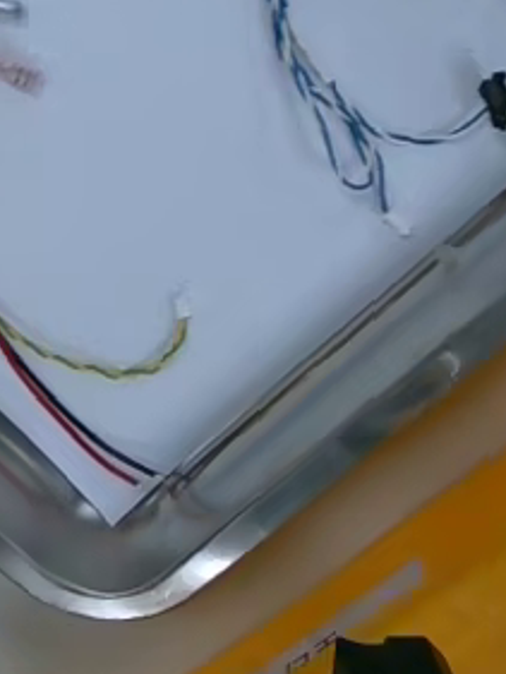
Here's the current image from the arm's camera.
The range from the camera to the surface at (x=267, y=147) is 10 inches.
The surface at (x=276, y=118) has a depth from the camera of 10 inches.
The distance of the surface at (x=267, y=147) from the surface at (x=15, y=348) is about 4 inches.
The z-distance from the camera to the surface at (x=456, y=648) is 10 inches.
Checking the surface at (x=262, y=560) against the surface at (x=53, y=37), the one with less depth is the surface at (x=53, y=37).
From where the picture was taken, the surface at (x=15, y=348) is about 11 inches away.
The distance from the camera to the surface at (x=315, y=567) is 12 inches.
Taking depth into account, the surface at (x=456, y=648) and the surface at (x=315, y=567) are 3 inches apart.
